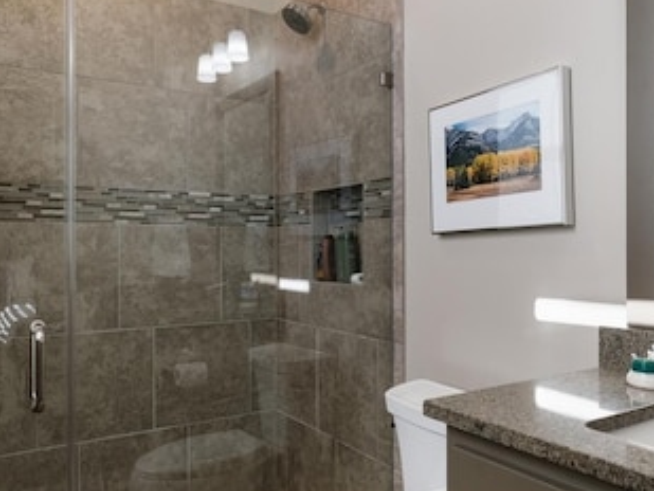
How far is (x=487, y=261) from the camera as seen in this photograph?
175cm

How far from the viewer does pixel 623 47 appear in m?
1.36

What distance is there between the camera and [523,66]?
1.62m

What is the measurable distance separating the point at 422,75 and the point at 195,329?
126cm

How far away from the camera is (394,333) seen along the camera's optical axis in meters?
2.16

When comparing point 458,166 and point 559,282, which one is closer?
point 559,282

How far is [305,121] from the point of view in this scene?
7.84 ft

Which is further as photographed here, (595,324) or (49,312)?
(49,312)

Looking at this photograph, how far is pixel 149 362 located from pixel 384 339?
88 cm

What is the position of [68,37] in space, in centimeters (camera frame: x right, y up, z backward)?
(-89, 72, -215)

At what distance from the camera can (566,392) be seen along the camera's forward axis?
117 cm

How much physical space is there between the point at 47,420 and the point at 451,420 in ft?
5.20

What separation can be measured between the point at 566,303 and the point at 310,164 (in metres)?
1.21

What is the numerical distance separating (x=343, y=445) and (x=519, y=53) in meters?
1.54

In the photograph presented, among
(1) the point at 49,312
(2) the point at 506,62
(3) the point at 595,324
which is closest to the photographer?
(3) the point at 595,324

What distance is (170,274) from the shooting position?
2.30 metres

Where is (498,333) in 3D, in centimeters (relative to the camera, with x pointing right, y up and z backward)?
(50, -26, -171)

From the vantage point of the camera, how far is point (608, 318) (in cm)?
139

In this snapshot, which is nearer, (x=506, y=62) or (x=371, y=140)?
(x=506, y=62)

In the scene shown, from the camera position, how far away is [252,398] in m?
2.42

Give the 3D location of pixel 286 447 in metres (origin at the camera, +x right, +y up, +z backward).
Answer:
(-0.16, -0.82, -2.44)

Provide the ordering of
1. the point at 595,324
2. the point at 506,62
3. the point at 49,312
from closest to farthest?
the point at 595,324, the point at 506,62, the point at 49,312

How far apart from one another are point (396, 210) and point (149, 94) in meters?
1.01
